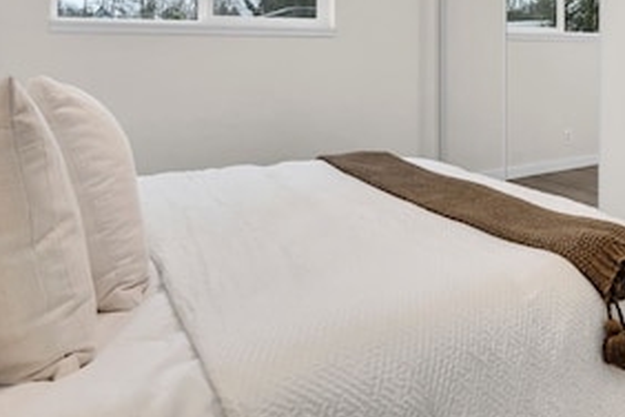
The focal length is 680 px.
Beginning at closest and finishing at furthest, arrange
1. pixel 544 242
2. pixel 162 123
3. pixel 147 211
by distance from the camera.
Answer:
1. pixel 544 242
2. pixel 147 211
3. pixel 162 123

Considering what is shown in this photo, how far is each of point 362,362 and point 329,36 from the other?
11.0 ft

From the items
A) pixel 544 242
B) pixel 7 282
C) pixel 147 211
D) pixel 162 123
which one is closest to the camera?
pixel 7 282

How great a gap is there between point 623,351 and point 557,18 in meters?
2.87

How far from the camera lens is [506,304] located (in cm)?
135

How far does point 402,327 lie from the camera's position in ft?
4.15

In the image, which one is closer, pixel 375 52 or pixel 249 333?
pixel 249 333

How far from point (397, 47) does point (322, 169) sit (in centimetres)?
209

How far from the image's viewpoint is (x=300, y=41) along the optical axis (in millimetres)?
4222

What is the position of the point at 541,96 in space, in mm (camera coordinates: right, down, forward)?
(1413, -686, 3971)

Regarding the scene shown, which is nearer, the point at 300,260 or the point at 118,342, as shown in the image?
the point at 118,342

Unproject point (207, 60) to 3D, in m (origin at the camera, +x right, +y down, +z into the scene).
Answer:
(-0.57, -0.85, 4.02)

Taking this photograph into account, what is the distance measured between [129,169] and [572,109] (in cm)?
294

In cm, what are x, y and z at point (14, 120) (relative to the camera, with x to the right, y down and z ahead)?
(-44, -14, 116)

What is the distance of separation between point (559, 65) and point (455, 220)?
2.38 m

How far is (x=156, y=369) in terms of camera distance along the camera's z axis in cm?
121

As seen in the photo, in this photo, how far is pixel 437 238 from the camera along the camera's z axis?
1.68 m

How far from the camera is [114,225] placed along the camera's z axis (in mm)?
1481

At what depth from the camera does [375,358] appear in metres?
1.21

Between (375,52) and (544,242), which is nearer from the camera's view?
(544,242)

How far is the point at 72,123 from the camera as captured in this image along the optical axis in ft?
4.87

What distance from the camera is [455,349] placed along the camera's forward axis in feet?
4.18

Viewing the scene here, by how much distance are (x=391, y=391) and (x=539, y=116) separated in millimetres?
3247
